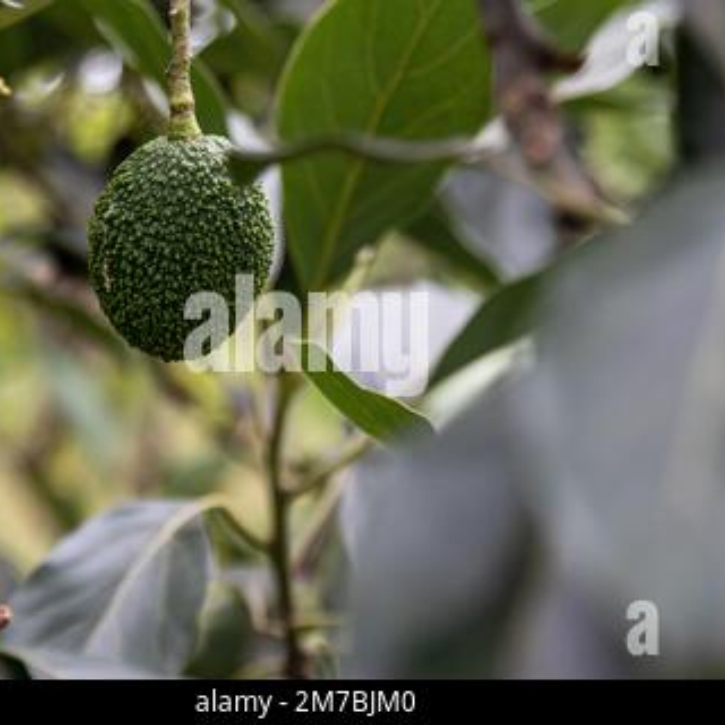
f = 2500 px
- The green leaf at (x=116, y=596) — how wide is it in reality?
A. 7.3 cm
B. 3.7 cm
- A.
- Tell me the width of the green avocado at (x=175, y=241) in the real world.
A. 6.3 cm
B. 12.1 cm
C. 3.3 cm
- A.
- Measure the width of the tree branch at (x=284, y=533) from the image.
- 0.7 cm
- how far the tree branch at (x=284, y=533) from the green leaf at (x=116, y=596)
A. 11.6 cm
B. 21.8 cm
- A.
